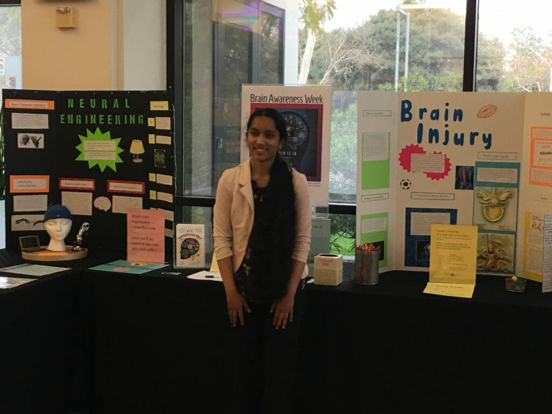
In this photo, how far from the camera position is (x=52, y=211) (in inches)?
127

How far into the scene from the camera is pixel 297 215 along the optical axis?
93.6 inches

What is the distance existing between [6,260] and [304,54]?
6.41 feet

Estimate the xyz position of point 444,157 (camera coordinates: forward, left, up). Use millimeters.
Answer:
(2941, -781, 231)

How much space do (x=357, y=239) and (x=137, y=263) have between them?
3.58 ft

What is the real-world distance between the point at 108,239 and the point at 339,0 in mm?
1850

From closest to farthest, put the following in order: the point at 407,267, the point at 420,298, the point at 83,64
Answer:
1. the point at 420,298
2. the point at 407,267
3. the point at 83,64

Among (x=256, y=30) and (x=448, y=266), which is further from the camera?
(x=256, y=30)

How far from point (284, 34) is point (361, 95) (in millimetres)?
1033

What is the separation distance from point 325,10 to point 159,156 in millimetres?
1257

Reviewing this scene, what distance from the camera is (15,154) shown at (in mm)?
3410

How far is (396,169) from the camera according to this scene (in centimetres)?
297

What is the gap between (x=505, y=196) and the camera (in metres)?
2.87

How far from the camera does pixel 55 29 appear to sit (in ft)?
12.1

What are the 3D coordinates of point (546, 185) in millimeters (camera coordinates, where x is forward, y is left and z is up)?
(2729, -1160, 94)

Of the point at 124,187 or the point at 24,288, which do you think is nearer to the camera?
the point at 24,288

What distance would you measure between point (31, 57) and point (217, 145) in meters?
1.20

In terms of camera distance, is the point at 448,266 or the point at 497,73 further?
the point at 497,73

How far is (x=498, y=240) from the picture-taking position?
9.53 ft

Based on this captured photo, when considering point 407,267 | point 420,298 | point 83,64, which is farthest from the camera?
point 83,64

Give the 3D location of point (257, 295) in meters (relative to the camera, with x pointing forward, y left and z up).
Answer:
(2.36, 0.07, -0.33)

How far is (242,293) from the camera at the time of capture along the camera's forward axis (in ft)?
7.85

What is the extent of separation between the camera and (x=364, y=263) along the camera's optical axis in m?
2.78
